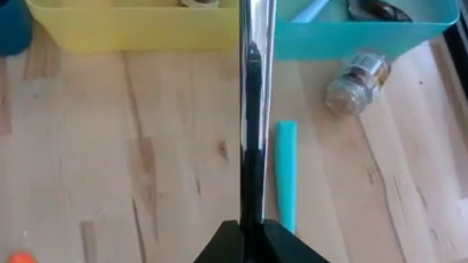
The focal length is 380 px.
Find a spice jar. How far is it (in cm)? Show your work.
Location: (354, 77)
Edge pixels: (332, 111), (384, 56)
Apparent size = √((384 - 332)² + (111 - 56)²) = 76 px
True size ≈ 6.7 cm
Depth = focal length × true size / apparent size = 380 × 6.7 / 76 = 33.5 cm
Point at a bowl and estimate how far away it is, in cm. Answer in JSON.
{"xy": [251, 208], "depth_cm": 10.0}
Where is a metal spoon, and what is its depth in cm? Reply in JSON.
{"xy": [251, 89], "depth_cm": 9.3}
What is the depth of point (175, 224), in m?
0.310
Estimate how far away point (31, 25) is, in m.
0.311
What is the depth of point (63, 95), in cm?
32.0
